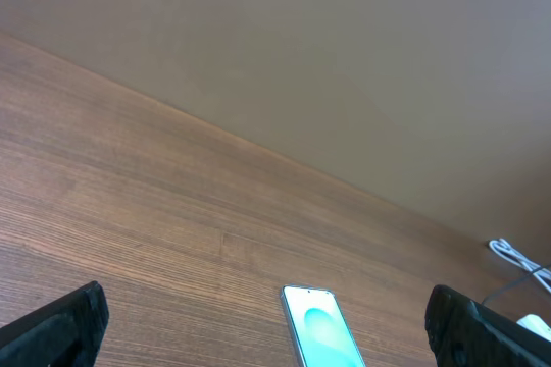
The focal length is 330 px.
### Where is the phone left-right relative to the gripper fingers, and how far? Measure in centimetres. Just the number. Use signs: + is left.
-5.0

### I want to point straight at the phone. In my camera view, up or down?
down

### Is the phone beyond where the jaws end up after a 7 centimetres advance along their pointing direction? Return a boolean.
True

